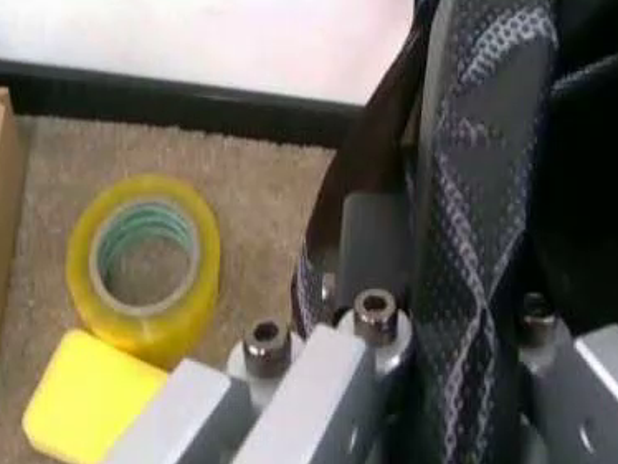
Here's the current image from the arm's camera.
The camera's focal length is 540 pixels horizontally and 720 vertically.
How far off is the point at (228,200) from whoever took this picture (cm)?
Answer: 53.0 centimetres
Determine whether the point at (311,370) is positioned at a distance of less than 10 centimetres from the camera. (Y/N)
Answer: Y
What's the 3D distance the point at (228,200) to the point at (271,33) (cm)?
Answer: 12.7 centimetres
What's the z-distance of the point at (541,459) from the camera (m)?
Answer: 0.090 metres
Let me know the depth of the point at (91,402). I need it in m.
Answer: 0.427 metres
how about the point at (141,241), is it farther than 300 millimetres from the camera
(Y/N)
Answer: Y
